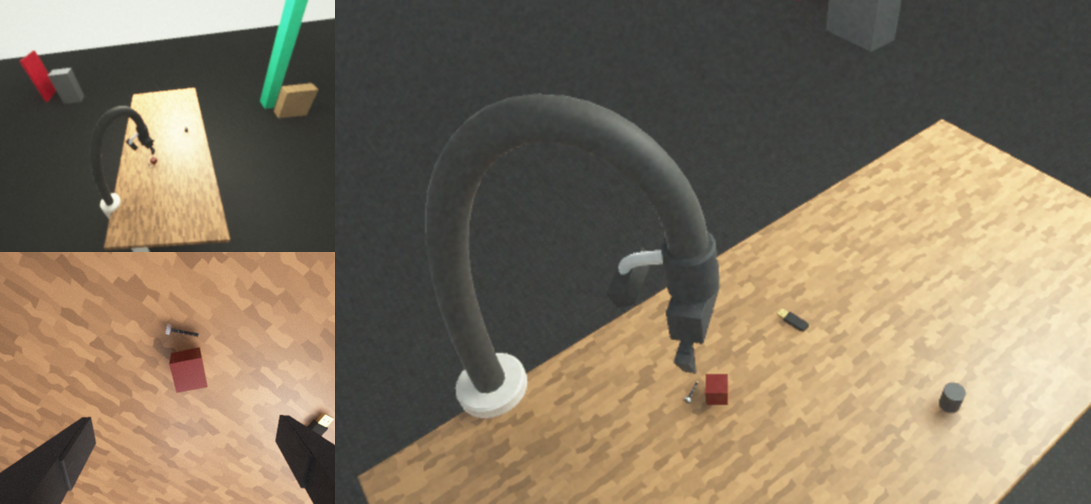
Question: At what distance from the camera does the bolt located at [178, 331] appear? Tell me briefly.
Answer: Measured from the camera, the bolt located at [178, 331] is 202 millimeters away.

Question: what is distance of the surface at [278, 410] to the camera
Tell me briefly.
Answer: The camera is separated from the surface at [278, 410] by 238 millimeters.

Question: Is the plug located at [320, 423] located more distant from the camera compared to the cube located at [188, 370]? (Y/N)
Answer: Y

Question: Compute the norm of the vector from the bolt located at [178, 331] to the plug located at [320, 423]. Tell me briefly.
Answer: The distance from the bolt located at [178, 331] to the plug located at [320, 423] is 183 millimeters.

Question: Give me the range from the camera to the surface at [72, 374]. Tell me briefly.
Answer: Along the camera's viewing axis, the surface at [72, 374] is 236 millimeters out.

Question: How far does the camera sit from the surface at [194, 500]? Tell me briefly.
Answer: Relative to the camera, the surface at [194, 500] sits at a depth of 306 millimeters.

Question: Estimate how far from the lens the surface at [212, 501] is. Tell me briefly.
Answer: The distance between the lens and the surface at [212, 501] is 305 millimeters.

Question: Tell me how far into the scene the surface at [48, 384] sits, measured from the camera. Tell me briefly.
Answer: The distance from the camera to the surface at [48, 384] is 244 millimeters.

